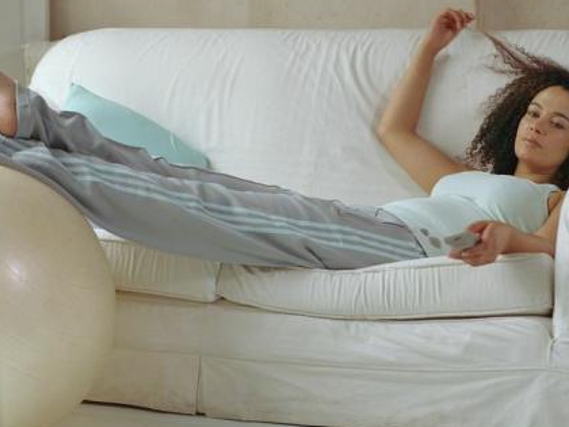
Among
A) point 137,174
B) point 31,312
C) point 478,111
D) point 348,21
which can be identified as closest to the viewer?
point 31,312

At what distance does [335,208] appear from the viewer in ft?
7.58

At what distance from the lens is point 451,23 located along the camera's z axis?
2.66 metres

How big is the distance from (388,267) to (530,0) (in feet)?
4.45

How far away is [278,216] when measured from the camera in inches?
88.2

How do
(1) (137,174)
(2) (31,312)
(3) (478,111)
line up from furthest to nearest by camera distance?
(3) (478,111) > (1) (137,174) > (2) (31,312)

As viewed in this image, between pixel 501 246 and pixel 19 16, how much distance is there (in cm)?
193

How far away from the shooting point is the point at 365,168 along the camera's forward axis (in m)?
2.67

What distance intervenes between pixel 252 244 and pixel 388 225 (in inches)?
12.1

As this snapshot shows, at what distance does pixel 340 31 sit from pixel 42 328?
4.55ft

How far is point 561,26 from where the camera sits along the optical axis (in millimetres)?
3191

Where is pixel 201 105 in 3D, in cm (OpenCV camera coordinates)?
(-21, -27, 280)

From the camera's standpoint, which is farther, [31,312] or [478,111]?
[478,111]

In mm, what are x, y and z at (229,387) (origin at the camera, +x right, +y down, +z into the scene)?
(-110, 349, 2232)

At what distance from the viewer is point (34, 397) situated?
1842 millimetres

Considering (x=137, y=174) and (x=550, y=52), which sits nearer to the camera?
(x=137, y=174)

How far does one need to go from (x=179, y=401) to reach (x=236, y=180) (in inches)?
19.4

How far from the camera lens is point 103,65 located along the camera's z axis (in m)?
2.89

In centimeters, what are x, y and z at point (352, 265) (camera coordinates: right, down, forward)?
(13, 10, 220)

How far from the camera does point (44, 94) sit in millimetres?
2932

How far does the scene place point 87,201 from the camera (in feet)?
6.85

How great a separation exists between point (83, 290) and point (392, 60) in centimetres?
120
